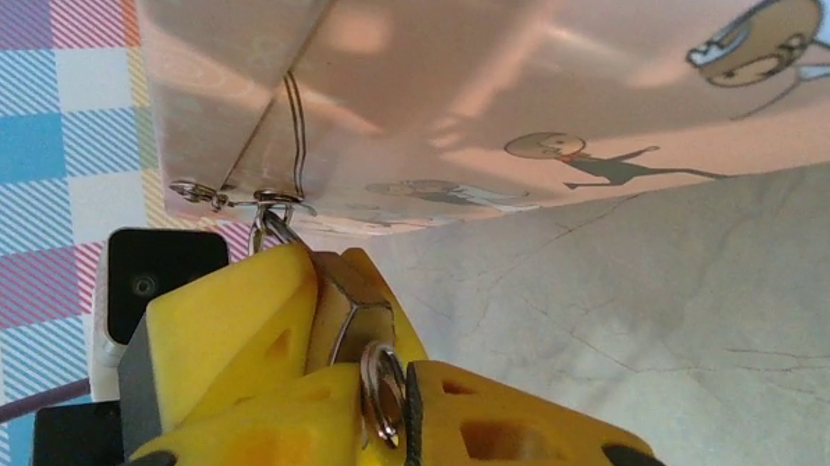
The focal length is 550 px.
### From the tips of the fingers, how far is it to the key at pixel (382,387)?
0.8 cm

